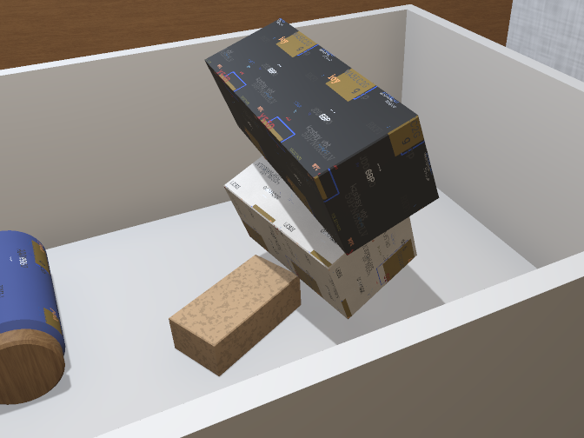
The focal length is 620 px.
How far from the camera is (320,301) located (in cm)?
50.9

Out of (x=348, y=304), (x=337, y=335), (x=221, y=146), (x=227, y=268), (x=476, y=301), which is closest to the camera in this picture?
(x=476, y=301)

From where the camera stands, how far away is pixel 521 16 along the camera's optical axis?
84.4cm

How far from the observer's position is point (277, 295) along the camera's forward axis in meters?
0.47

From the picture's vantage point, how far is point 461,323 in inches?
9.73

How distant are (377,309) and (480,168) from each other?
176 mm

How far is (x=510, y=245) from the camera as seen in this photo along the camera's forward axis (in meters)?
0.56

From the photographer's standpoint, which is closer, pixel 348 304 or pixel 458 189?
pixel 348 304

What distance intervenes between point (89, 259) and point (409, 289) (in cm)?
28.8

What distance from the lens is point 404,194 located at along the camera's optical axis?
37.3 cm

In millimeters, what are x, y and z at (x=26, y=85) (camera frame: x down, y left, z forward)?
(-106, 211, 506)

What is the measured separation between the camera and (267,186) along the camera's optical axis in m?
0.47

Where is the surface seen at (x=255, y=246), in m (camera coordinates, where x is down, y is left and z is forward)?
(0.025, 0.033, 0.575)

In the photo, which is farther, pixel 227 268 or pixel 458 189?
pixel 458 189

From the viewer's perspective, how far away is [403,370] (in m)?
0.25

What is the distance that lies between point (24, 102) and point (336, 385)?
396 mm

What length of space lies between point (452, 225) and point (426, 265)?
0.07 meters
